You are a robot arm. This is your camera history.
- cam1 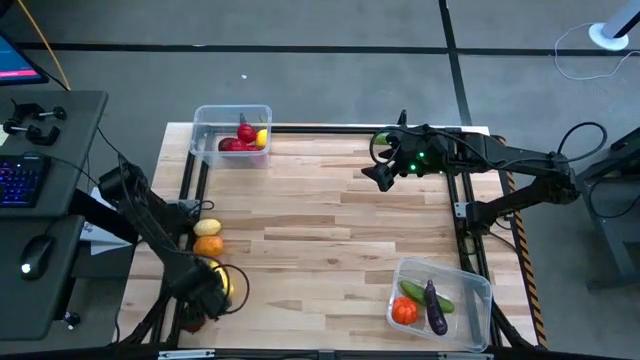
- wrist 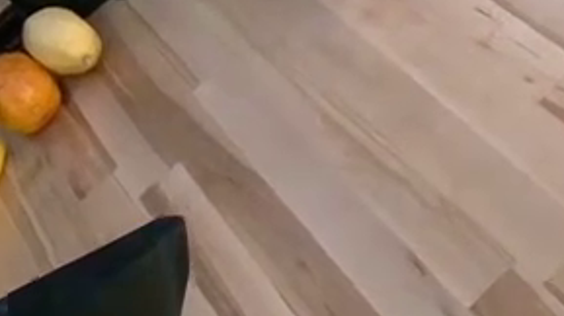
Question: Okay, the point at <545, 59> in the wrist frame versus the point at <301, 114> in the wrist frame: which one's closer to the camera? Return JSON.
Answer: {"answer": "point at <545, 59> in the wrist frame"}

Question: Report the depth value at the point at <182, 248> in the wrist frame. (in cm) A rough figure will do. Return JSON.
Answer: {"answer_cm": 11}

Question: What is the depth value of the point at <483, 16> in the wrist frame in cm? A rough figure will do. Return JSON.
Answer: {"answer_cm": 47}

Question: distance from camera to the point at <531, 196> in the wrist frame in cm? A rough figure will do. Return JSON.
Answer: {"answer_cm": 40}

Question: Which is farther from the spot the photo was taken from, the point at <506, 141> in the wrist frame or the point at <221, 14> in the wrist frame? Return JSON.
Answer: {"answer": "point at <221, 14> in the wrist frame"}

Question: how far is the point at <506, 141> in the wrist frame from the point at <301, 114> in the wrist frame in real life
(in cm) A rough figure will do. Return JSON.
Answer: {"answer_cm": 16}

